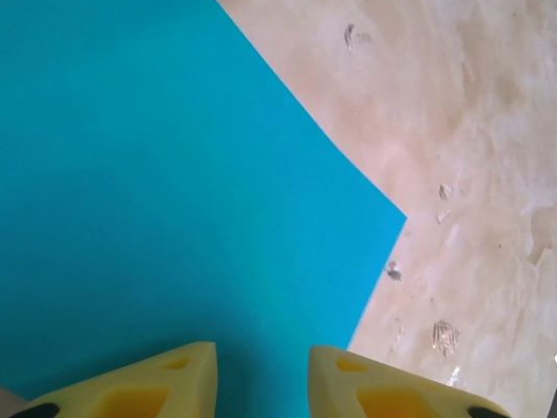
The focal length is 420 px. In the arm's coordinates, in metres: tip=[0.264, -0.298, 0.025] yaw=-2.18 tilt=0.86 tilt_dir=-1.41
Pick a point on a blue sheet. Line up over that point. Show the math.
Blue sheet: pixel (138, 198)
Spot straight below the gripper: (233, 354)
Error right in the image ≈ -0.026 m
Error up in the image ≈ 0.037 m
Image right, in the arm's axes = (cos(yaw), sin(yaw)) = (cos(-2.18), sin(-2.18)) = (-0.572, -0.820)
Image up, in the arm's axes = (-sin(yaw), cos(yaw)) = (0.820, -0.572)
Move = error right * image right + error up * image up = -0.026 * (-0.572, -0.820) + 0.037 * (0.820, -0.572) = (0.045, 0.000) m
Target = tip + move = (0.264, -0.298) + (0.045, 0.000) = (0.309, -0.298) m
Length of the move = sqrt(0.045^2 + 0.000^2) = 0.045 m
Lined up to begin with (within 0.02 m)? 0.045 >= 0.02, so no
